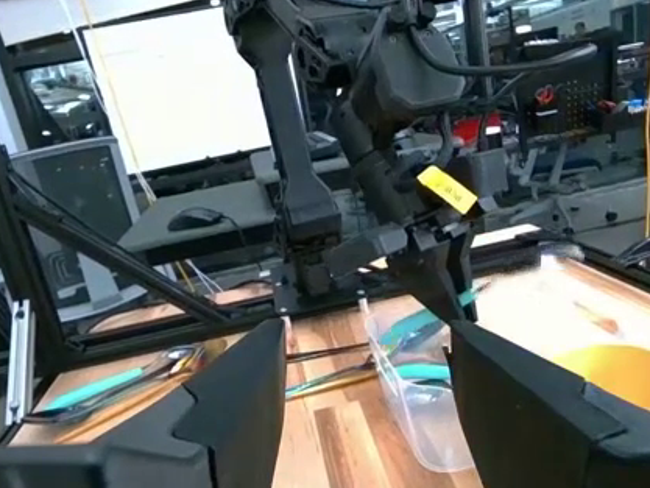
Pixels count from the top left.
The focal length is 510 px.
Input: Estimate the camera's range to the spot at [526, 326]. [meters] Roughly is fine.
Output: 0.56 m
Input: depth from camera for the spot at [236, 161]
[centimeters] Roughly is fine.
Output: 310 cm
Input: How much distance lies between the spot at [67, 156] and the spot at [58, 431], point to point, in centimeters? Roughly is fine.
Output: 162 cm
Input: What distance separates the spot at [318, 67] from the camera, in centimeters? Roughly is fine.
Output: 40 cm
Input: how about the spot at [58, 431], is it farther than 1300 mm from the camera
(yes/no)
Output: no
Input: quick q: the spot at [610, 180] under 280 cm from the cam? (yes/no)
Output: no
